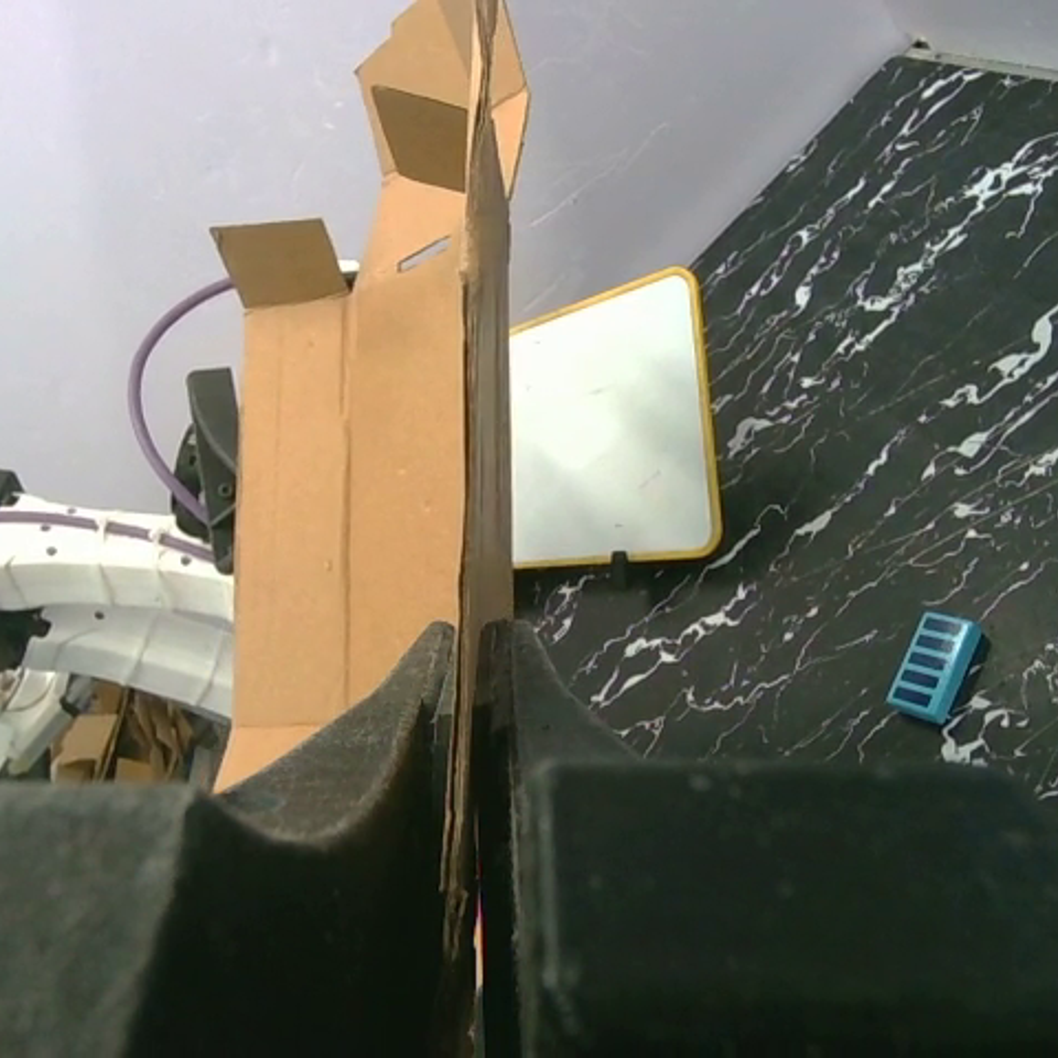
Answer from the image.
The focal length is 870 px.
If the cardboard at (373, 530) were picked up and set down at the small blue ribbed block at (935, 662), it would have traveled across the image to the right.
Relative to the cardboard at (373, 530), the small blue ribbed block at (935, 662) in camera depth is farther.
